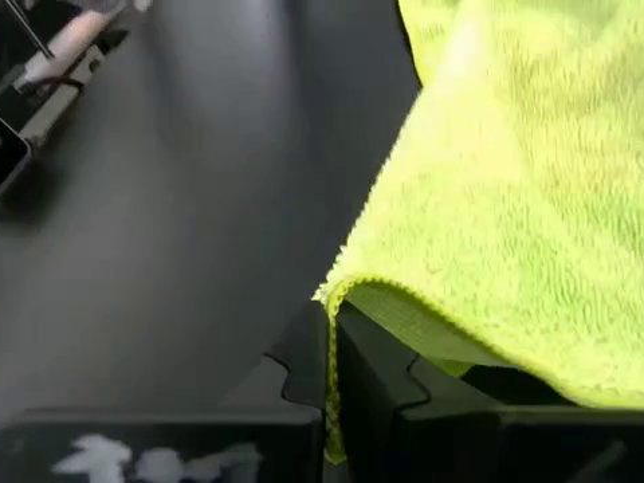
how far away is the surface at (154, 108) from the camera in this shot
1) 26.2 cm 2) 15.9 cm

1)

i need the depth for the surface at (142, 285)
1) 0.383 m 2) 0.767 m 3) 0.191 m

3)

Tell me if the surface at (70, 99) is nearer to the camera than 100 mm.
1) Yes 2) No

2)

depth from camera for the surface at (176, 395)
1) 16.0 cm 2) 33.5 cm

1)

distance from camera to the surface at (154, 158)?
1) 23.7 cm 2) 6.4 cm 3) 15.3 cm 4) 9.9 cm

1)

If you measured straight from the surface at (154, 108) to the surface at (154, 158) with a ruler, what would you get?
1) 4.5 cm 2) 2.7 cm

1)

